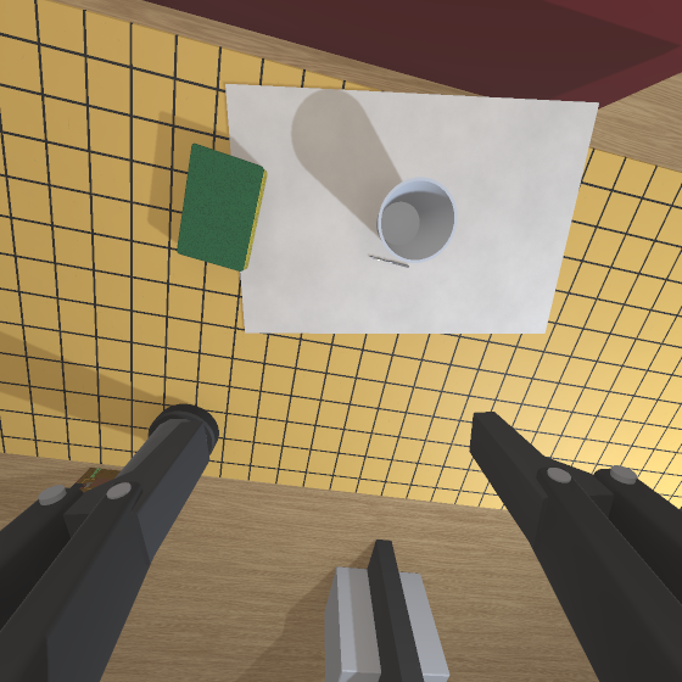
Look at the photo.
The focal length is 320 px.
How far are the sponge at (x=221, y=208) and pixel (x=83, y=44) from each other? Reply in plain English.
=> A straight line from the sponge at (x=221, y=208) to pixel (x=83, y=44) would be 20.1 centimetres long.
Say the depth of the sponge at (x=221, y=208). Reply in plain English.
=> The sponge at (x=221, y=208) sits 34.4 centimetres from the camera.
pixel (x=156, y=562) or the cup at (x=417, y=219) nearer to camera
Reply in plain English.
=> Checking pixel (x=156, y=562) against the cup at (x=417, y=219), the one with less depth is the cup at (x=417, y=219).
